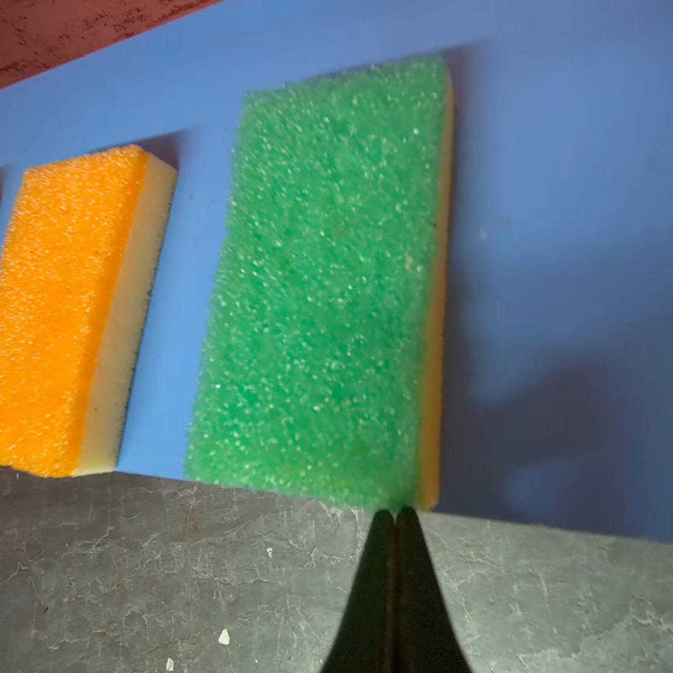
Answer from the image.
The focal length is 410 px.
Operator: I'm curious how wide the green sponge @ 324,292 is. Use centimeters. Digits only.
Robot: 7.0
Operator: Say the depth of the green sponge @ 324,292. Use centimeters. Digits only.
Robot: 10.9
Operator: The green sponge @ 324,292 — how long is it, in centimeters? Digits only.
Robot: 11.6
